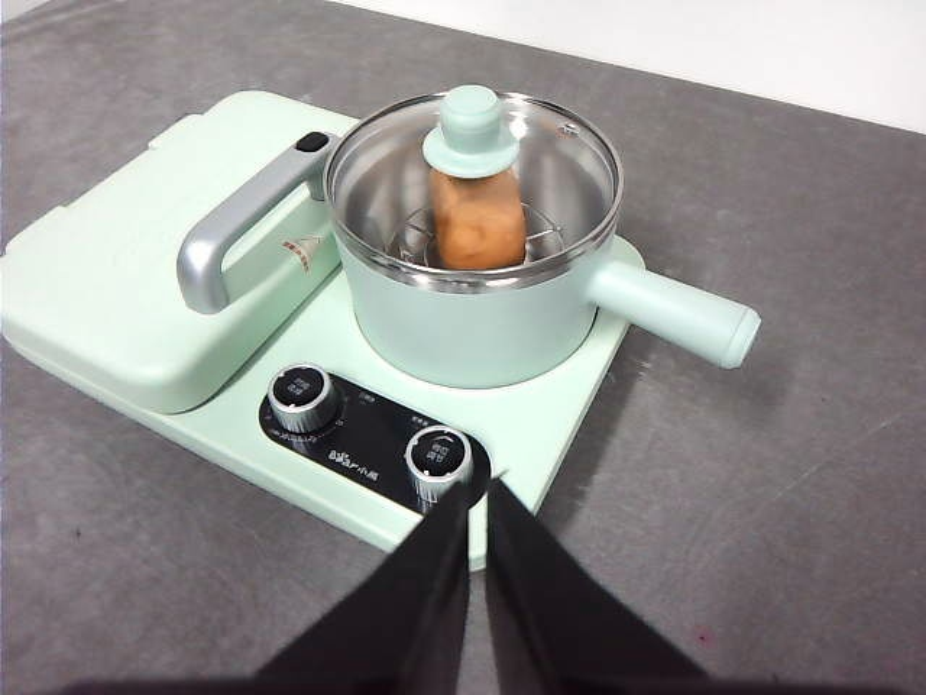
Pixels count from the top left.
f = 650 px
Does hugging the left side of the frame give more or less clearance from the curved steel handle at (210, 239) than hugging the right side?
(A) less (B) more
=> A
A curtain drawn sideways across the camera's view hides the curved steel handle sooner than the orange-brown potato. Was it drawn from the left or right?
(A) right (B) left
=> B
